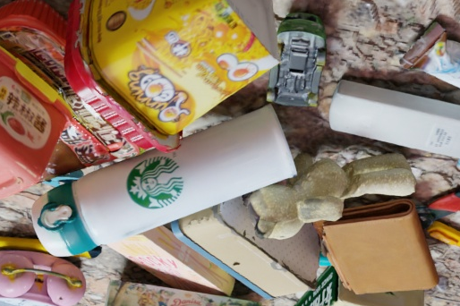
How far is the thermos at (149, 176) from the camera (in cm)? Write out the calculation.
Opposite edges: (35, 233), (285, 139)
Real span parallel to the image plane ≈ 23.0 cm
Apparent span = √((285 − 35)² + (233 − 139)²) = 267 px
Focal length ≈ 820 px
Depth = focal length × real span / apparent span = 820 × 23.0 / 267 = 70.6 cm
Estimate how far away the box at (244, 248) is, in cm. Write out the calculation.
Opposite edges: (170, 223), (315, 284)
Real span parallel to the image plane ≈ 15.6 cm
Apparent span = √((315 − 170)² + (284 − 223)²) = 157 px
Depth = focal length × real span / apparent span = 820 × 15.6 / 157 = 81.5 cm
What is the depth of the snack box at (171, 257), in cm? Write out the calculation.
Opposite edges: (134, 235), (229, 295)
Real span parallel to the image plane ≈ 12.8 cm
Apparent span = √((229 − 134)² + (295 − 235)²) = 112 px
Depth = focal length × real span / apparent span = 820 × 12.8 / 112 = 93.7 cm
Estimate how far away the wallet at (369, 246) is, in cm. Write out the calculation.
Opposite edges: (332, 266), (426, 237)
Real span parallel to the image plane ≈ 10.2 cm
Apparent span = √((426 − 332)² + (266 − 237)²) = 98 px
Depth = focal length × real span / apparent span = 820 × 10.2 / 98 = 85.3 cm
